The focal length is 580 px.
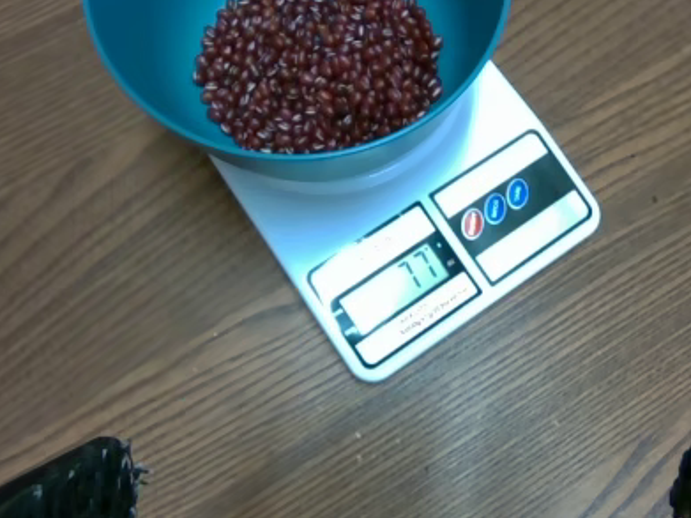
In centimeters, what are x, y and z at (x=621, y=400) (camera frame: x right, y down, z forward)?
(13.9, 7.1, 27.3)

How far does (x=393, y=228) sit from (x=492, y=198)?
53mm

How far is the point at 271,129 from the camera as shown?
27.1 cm

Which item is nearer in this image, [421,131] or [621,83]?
[421,131]

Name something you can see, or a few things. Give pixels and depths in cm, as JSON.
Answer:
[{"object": "scale", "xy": [527, 214], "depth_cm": 28.4}, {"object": "bowl", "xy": [129, 38], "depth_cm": 24.7}]

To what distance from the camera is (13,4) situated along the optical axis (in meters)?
0.360

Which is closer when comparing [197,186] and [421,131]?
[421,131]

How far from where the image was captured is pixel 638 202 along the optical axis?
29.9cm

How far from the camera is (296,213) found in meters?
0.288

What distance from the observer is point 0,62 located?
0.350 metres

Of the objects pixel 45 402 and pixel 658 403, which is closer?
pixel 658 403

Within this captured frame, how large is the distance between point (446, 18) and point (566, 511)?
248mm

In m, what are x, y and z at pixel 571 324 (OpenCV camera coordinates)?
(0.117, 0.034, 0.285)

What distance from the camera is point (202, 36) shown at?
291mm

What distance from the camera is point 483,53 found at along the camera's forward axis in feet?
0.729

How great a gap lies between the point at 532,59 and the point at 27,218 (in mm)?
291

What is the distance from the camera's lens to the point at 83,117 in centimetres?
33.6

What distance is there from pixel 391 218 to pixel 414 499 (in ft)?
0.446
